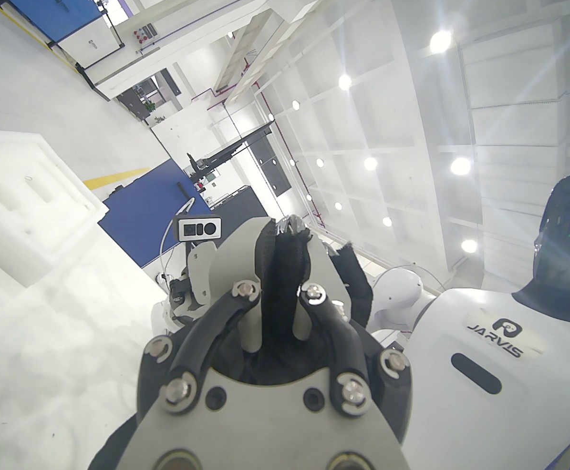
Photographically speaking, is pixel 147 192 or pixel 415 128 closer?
pixel 147 192

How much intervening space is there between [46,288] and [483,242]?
4.638 meters

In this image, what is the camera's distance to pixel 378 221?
5.225 m

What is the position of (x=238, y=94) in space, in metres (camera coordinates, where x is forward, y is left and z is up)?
(6.246, 1.285, 3.932)

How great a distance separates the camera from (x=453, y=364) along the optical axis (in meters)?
0.341

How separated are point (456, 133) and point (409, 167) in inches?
35.33

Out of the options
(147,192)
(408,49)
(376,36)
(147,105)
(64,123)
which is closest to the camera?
(147,192)

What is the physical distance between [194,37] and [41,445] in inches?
207.60

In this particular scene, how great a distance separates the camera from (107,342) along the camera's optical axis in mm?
312

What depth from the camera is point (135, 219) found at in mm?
1126

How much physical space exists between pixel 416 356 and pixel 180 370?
1.466 ft

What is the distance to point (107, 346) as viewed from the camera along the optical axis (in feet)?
1.005

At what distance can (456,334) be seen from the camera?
35.8 centimetres

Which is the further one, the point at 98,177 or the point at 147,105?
the point at 147,105

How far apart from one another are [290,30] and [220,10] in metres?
1.228

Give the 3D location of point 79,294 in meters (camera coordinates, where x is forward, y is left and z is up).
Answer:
(0.319, 0.322, -0.094)

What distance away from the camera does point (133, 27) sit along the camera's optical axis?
338.0 centimetres

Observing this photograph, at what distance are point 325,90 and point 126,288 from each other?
5.123 m

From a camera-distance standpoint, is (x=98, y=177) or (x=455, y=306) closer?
(x=455, y=306)

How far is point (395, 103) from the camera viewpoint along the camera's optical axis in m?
3.439

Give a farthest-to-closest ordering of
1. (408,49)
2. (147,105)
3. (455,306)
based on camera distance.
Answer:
(147,105), (408,49), (455,306)

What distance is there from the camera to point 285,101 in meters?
5.820

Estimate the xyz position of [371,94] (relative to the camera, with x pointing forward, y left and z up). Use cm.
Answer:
(368.8, -137.9, 224.8)
